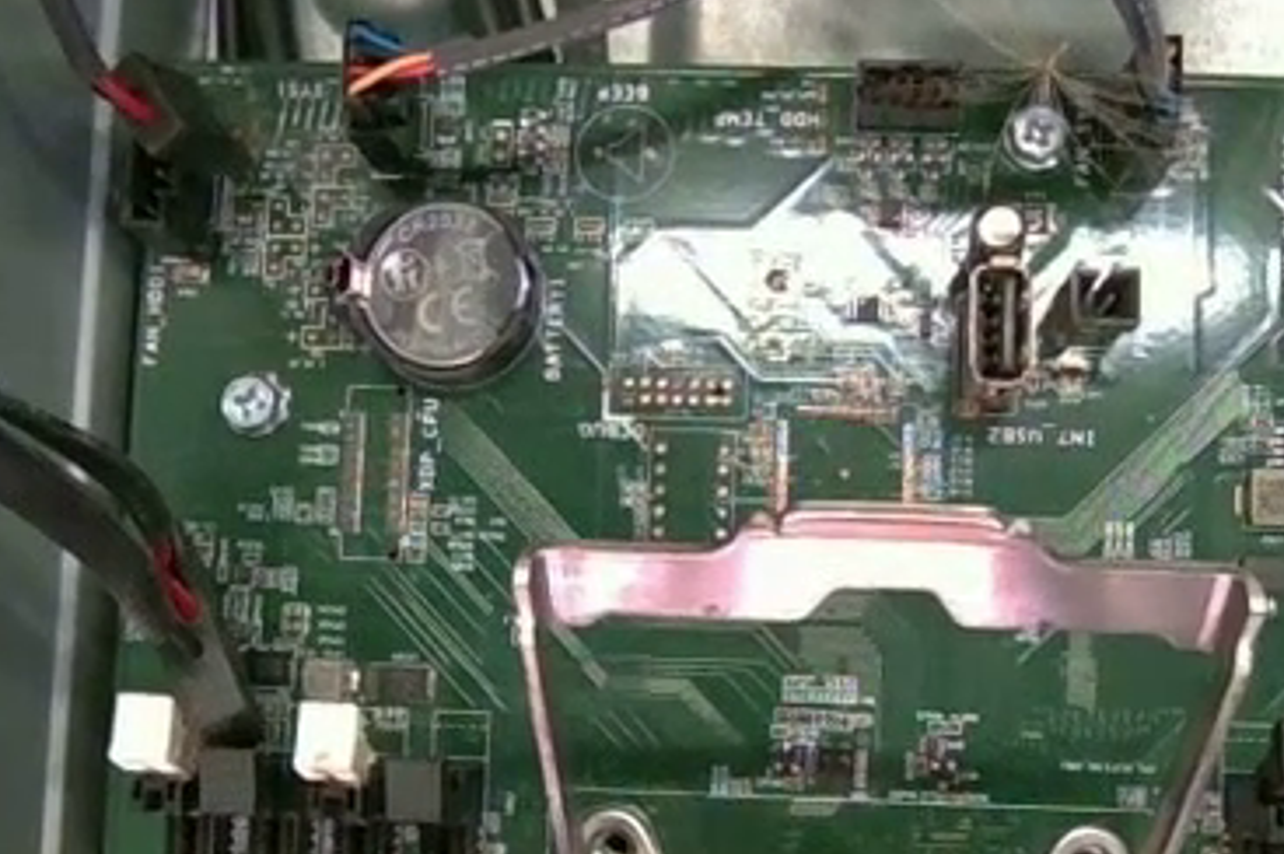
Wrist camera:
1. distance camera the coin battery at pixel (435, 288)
I'd estimate 16.4 centimeters.
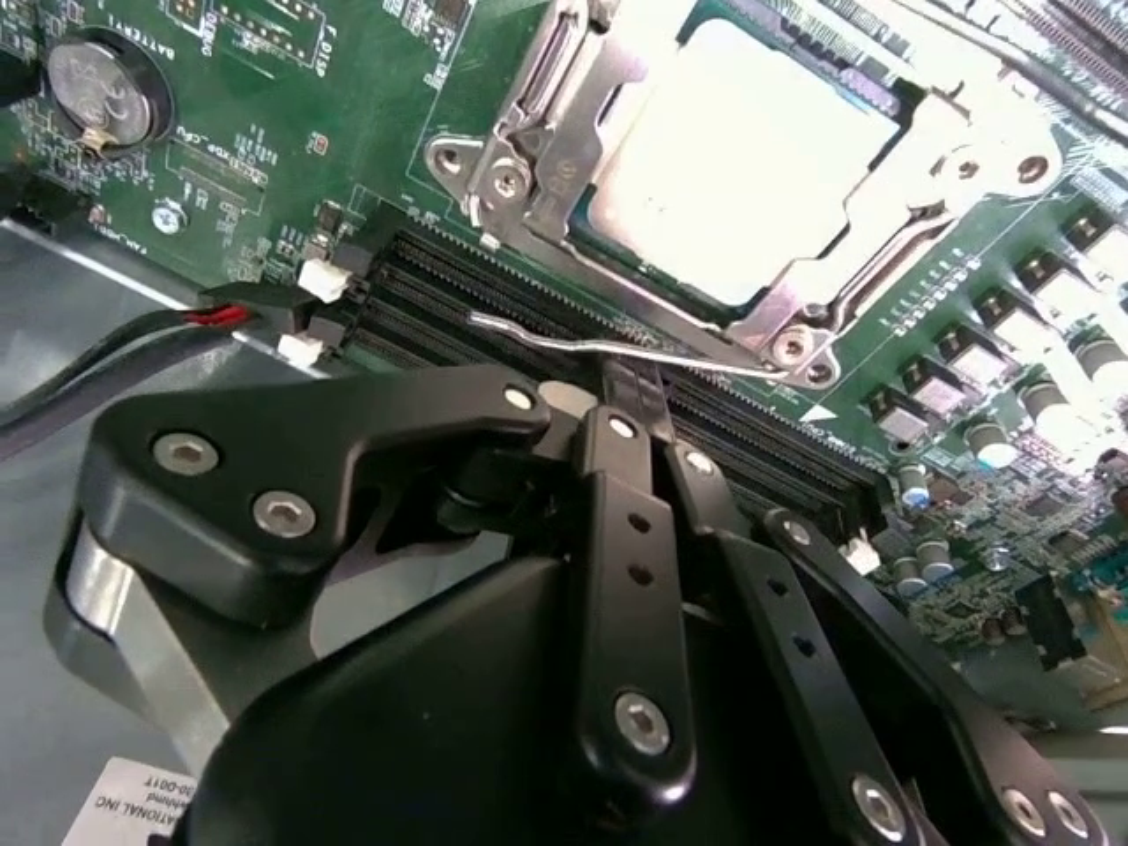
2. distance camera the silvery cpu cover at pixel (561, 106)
I'd estimate 12.4 centimeters.
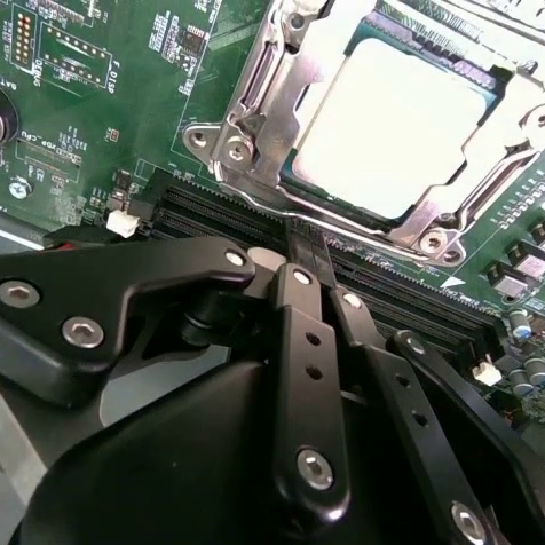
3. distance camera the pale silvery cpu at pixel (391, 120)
I'd estimate 12.1 centimeters.
